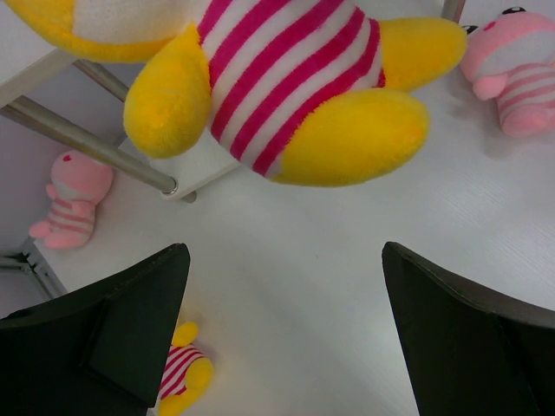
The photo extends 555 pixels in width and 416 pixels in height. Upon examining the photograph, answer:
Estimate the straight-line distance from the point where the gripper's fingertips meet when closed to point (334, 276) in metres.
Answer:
0.37

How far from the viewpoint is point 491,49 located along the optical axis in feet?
1.45

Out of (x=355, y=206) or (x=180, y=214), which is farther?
(x=180, y=214)

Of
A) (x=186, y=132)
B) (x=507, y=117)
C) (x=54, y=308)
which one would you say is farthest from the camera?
(x=507, y=117)

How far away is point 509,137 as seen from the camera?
18.90 inches

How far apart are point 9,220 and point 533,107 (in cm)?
85.6

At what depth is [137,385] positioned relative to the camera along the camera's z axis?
0.10m

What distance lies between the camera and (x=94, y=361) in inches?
3.10

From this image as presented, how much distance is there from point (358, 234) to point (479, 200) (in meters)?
0.17

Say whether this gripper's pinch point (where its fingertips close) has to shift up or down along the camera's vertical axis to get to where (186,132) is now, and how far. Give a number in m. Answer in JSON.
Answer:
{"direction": "up", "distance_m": 0.042}

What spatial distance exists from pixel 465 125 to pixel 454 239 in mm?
173

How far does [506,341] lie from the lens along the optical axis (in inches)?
2.59

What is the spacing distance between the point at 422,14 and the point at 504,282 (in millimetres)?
406

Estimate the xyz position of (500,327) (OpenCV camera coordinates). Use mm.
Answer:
(44, 24, 67)

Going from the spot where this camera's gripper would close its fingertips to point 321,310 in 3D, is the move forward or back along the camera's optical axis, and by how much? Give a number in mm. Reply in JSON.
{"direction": "forward", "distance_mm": 343}

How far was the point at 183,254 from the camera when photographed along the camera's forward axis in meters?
0.15

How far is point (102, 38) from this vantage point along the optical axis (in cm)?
10.8

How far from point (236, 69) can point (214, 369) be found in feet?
1.64

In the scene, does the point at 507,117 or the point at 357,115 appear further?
the point at 507,117

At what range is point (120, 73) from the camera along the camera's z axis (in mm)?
542

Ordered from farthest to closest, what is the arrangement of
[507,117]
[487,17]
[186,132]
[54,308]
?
[487,17] > [507,117] > [186,132] > [54,308]

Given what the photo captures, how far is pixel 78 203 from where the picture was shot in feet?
1.86

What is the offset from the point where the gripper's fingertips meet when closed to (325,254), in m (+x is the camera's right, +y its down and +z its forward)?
(0.064, 0.050, 0.359)

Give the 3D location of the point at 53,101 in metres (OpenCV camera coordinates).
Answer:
(-0.355, -0.166, 0.521)

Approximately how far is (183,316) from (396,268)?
1.583 feet

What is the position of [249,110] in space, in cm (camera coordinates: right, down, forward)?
(-1.1, -3.3, 11.4)
